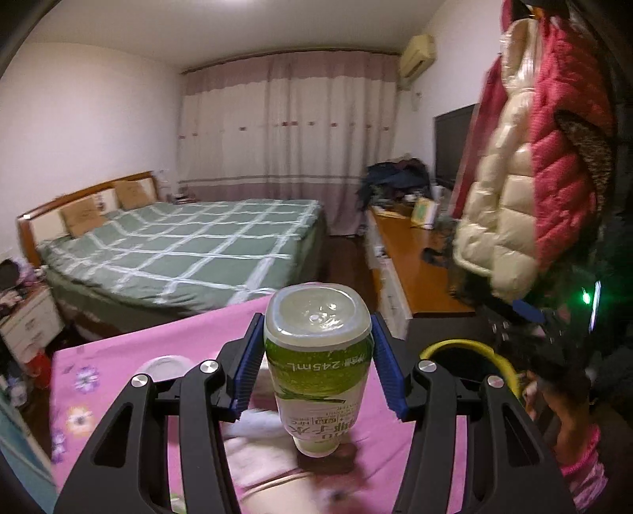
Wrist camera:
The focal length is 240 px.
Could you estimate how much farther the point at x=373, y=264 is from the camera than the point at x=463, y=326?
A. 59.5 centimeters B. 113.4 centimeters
B. 113.4 centimeters
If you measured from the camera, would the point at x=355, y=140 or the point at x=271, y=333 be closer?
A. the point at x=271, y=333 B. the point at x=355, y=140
A. the point at x=271, y=333
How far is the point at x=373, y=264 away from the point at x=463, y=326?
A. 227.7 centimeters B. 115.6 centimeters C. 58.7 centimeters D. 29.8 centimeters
B. 115.6 centimeters
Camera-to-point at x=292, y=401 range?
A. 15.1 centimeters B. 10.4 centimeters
B. 10.4 centimeters
